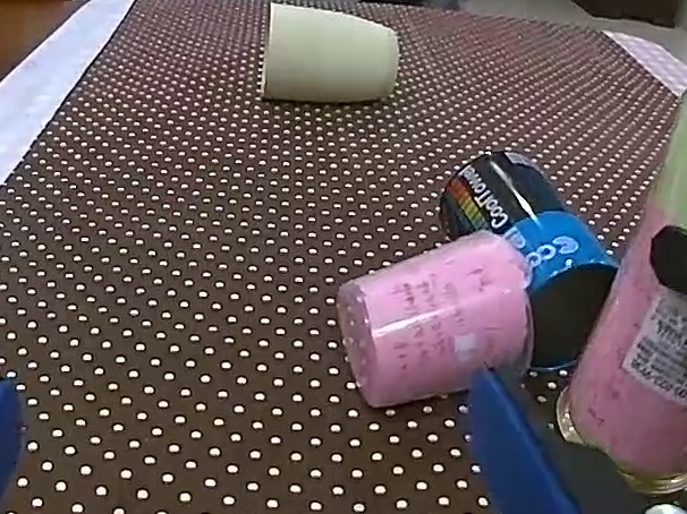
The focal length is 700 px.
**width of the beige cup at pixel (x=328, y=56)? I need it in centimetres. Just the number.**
7.4

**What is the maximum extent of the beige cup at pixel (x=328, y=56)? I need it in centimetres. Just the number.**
10.8

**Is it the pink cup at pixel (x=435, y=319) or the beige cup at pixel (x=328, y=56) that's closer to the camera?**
pink cup

